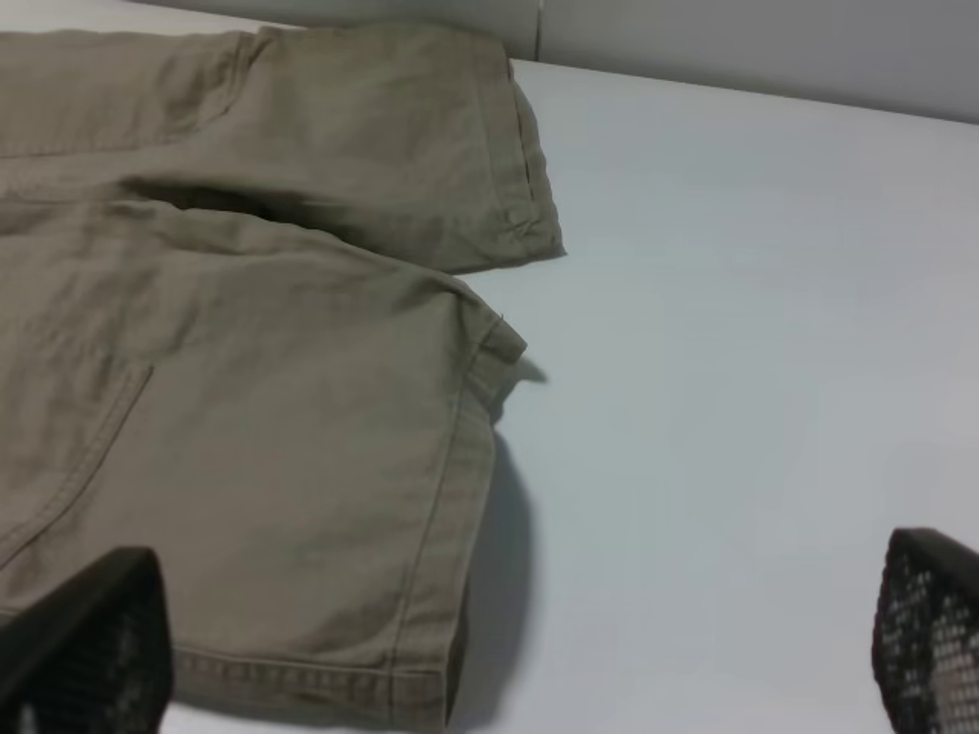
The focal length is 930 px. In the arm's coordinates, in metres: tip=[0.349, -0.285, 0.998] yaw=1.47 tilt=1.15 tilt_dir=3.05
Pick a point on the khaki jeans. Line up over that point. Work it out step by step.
Khaki jeans: at (253, 375)
Spot straight below the gripper: below the image
Offset right in the image ~ -0.114 m
Offset up in the image ~ 0.254 m
Image right, in the arm's axes = (cos(yaw), sin(yaw)) = (cos(1.47), sin(1.47)) = (0.101, 0.995)
Image up, in the arm's axes = (-sin(yaw), cos(yaw)) = (-0.995, 0.101)
Move = offset right * image right + offset up * image up = -0.114 * (0.101, 0.995) + 0.254 * (-0.995, 0.101) = (-0.264, -0.088) m
Goal = tip + move = (0.349, -0.285) + (-0.264, -0.088) = (0.085, -0.373) m
Distance to move = sqrt((-0.264)**2 + (-0.088)**2) = 0.278 m
Lined up to begin with (within 0.02 m)? 0.278 >= 0.02, so no
